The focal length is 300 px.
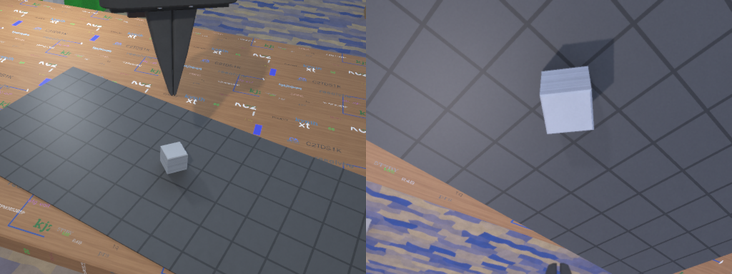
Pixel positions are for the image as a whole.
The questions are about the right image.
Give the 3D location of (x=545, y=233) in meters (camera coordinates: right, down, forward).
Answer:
(-0.003, 0.103, 0.323)

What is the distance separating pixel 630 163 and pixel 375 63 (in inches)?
7.89

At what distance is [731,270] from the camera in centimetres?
37.1

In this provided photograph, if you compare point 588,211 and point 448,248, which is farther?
point 448,248

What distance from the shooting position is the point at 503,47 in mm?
187

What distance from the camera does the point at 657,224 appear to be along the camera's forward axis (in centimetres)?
30.7

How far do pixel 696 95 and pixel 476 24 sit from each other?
150mm

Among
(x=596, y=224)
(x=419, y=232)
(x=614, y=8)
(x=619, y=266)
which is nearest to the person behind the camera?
(x=614, y=8)

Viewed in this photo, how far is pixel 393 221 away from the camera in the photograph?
5.494ft

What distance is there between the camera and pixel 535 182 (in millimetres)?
269

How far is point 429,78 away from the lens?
0.203 m

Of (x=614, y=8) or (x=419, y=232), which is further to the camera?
(x=419, y=232)

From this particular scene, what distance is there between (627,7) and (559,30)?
0.133 ft

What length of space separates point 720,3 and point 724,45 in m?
0.027

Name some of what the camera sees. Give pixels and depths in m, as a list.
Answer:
- cube [567,100]: 0.176 m

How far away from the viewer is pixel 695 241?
1.073ft

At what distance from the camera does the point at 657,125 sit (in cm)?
22.4

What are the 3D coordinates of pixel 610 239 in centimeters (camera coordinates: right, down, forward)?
(6.6, 11.1, 32.7)
